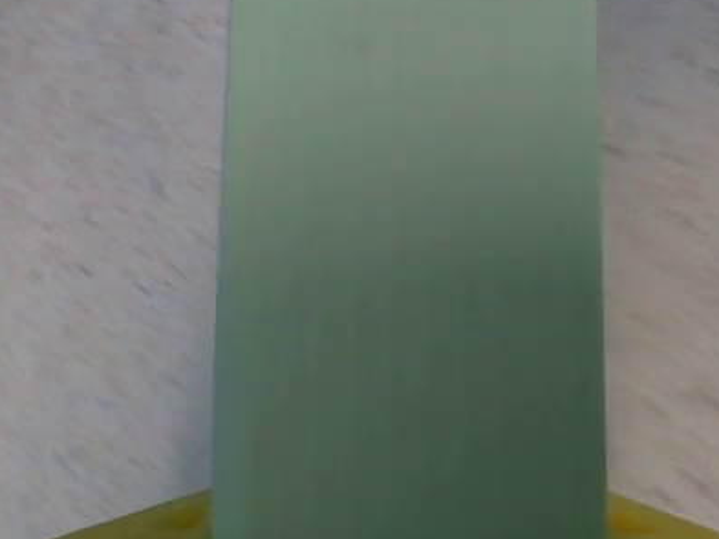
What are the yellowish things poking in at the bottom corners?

Probably the gripper's fingers

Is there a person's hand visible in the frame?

No, there's no hand in view.

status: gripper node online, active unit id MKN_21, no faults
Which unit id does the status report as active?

MKN_21

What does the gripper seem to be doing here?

It seems to be holding or closing in on a green rectangular object over a speckled surface.

At what distance from the camera does pixel (24, 337) appear? [meters] Format: JSON

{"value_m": 0.297}

Give me the range from the camera to the block at (412, 249). [meters] Format: JSON

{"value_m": 0.073}

What's the spatial distance between pixel (520, 309) and the block at (412, 249)? [meters] Format: JSON

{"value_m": 0.013}

